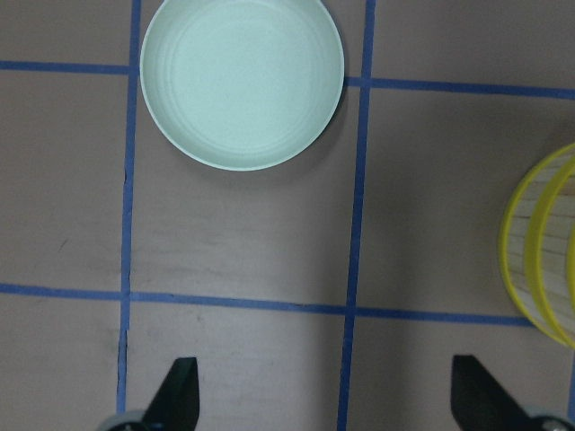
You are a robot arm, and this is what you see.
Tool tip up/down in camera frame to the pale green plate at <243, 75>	Up
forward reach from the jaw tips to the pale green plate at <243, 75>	11 inches
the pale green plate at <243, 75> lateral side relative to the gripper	Left
